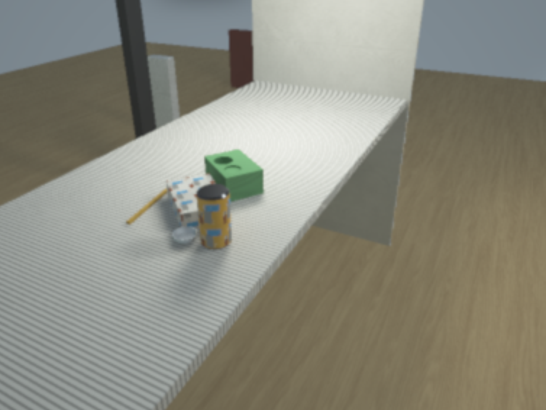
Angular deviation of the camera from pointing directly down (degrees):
60°
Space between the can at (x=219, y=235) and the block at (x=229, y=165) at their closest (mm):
129 mm
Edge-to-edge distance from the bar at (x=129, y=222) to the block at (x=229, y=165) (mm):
95 mm
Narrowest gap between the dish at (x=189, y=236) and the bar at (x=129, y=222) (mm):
118 mm
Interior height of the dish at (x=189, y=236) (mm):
11 mm
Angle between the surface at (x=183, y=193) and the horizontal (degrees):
0°
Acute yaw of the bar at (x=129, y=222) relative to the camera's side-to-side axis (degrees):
71°
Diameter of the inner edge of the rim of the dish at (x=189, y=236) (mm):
49 mm
